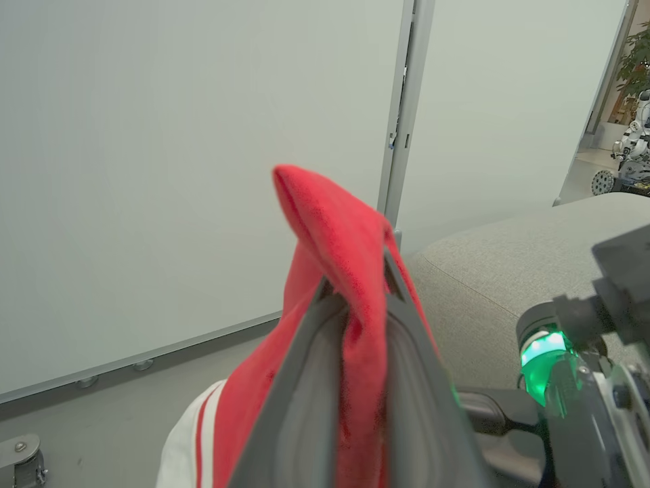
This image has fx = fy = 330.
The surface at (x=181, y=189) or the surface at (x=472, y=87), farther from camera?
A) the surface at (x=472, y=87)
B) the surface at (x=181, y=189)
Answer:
A
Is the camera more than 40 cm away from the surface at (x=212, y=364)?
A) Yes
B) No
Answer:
A
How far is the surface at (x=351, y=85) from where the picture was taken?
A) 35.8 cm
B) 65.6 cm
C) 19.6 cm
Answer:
B
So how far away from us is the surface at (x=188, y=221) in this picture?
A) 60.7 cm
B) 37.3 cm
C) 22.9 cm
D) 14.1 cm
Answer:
A
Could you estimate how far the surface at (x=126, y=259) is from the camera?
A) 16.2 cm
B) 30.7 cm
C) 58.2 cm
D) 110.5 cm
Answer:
C
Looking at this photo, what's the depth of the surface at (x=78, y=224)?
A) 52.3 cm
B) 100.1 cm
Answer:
A
